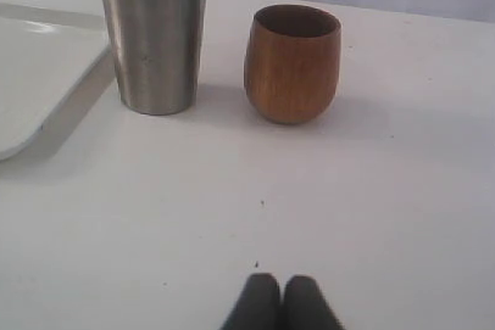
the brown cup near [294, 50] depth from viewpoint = 0.442 m
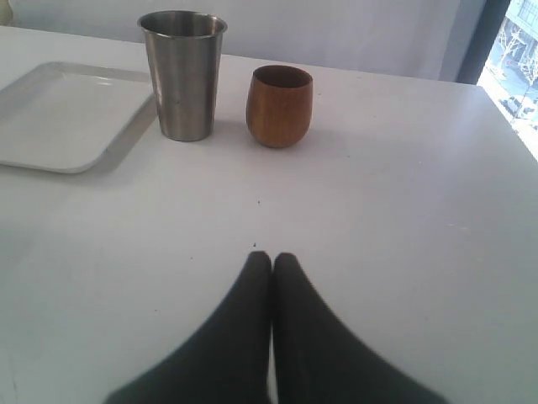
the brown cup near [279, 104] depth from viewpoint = 0.446 m
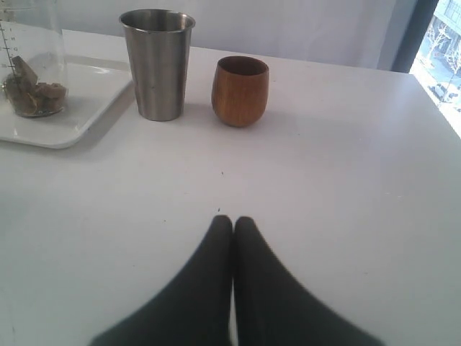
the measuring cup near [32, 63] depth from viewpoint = 0.425 m
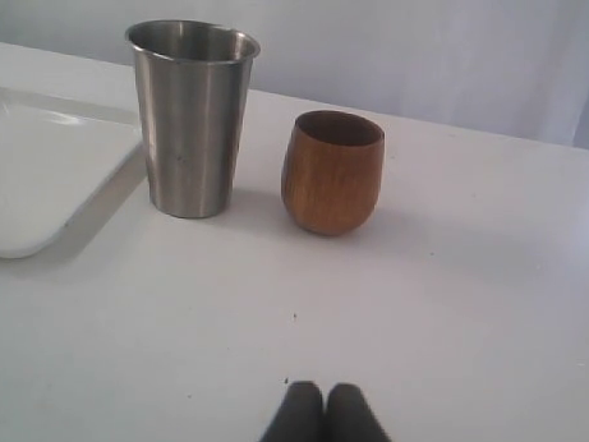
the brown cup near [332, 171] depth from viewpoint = 0.449 m
